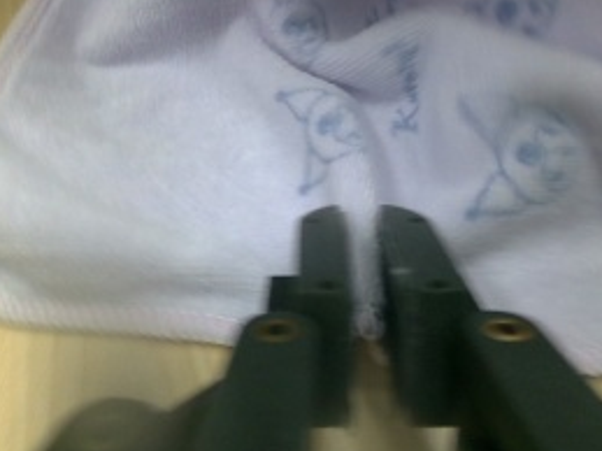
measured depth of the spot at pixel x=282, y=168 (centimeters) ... 13.1
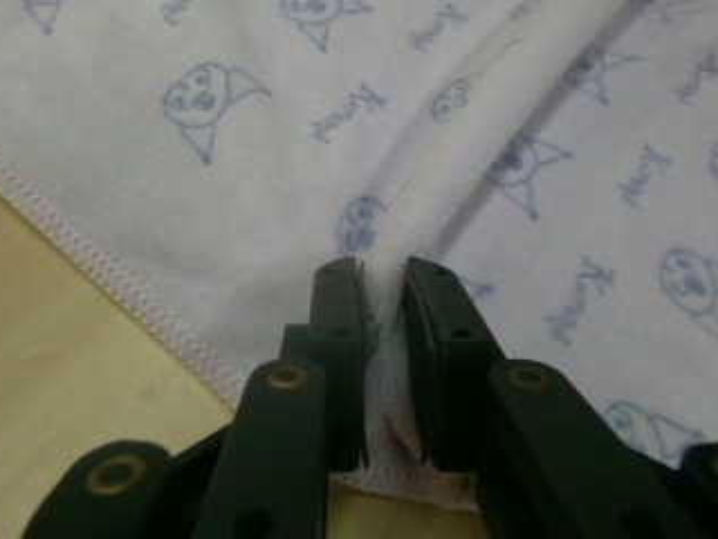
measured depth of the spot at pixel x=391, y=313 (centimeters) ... 10.4
